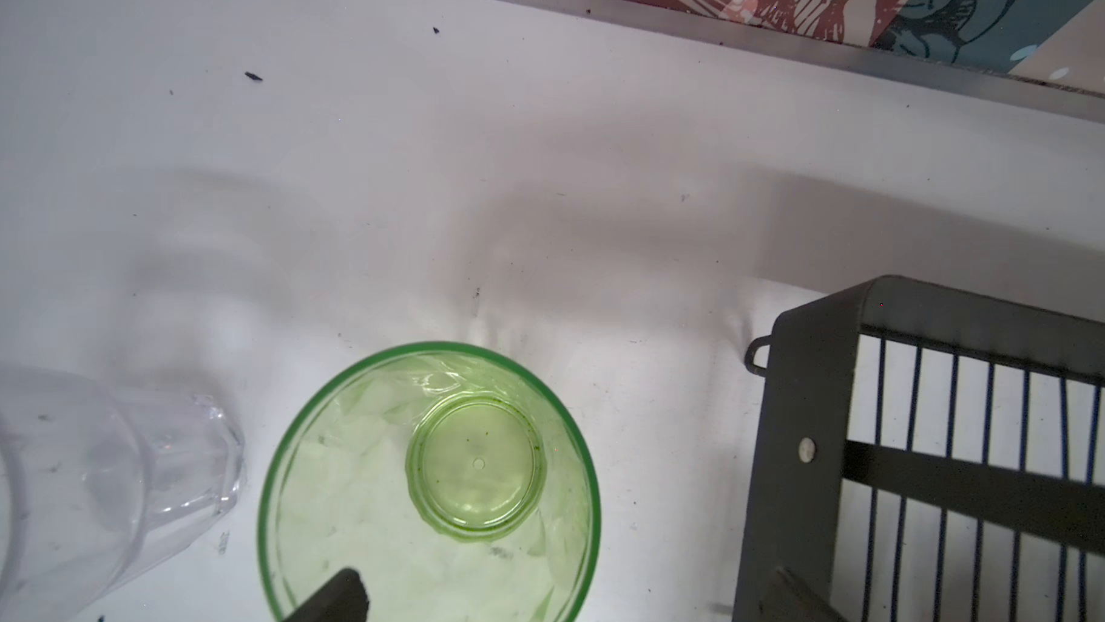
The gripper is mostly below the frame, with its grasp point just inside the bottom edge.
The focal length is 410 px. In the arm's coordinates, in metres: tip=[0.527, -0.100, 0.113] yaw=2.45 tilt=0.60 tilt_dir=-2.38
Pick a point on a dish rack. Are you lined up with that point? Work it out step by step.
Dish rack: at (908, 576)
Going straight down, the gripper lands at: (539, 500)
Error right in the picture: about 0.175 m
Error up in the picture: about -0.034 m
Picture right, in the arm's axes = (cos(yaw), sin(yaw)) = (cos(2.45), sin(2.45)) = (-0.770, 0.638)
Picture up, in the arm's axes = (-sin(yaw), cos(yaw)) = (-0.638, -0.770)
Move = error right * picture right + error up * picture up = 0.175 * (-0.770, 0.638) + (-0.034) * (-0.638, -0.770) = (-0.113, 0.138) m
New position = tip + move = (0.527, -0.100) + (-0.113, 0.138) = (0.414, 0.038) m
Distance to move = sqrt((-0.113)^2 + 0.138^2) = 0.178 m
Lined up (within 0.02 m)? 0.178 >= 0.02, so no
